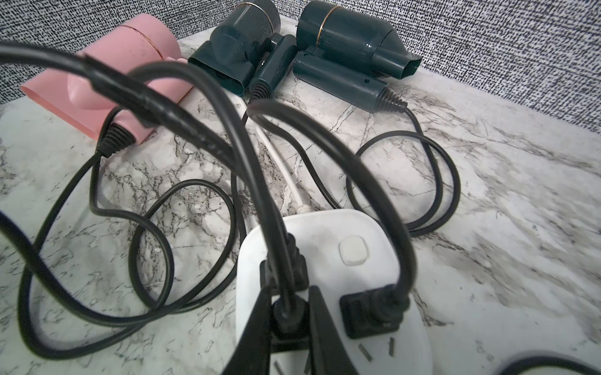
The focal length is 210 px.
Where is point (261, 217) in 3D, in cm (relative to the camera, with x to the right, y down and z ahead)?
(-1.0, 1.0, 6.3)

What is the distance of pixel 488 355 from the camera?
0.119 metres

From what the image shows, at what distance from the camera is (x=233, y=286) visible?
0.140 metres

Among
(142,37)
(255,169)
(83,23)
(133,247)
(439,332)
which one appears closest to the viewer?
(255,169)

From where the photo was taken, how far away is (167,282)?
0.137m

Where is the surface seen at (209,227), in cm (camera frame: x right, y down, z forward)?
(-6.5, 3.3, 16.4)

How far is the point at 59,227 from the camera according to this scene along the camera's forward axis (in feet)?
0.549

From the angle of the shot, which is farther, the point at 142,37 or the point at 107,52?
the point at 142,37

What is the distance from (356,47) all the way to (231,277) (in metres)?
0.256

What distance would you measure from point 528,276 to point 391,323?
0.433ft

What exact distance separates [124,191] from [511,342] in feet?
0.962

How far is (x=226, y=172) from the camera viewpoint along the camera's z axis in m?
0.193

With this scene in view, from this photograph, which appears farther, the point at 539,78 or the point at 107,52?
the point at 539,78

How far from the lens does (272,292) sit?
88 mm

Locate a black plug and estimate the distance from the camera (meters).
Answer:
(288, 311), 0.075 meters

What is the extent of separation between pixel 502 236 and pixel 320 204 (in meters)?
0.138

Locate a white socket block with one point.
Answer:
(328, 240)

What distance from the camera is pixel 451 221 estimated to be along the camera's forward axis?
0.164 metres

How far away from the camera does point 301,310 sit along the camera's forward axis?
0.078m
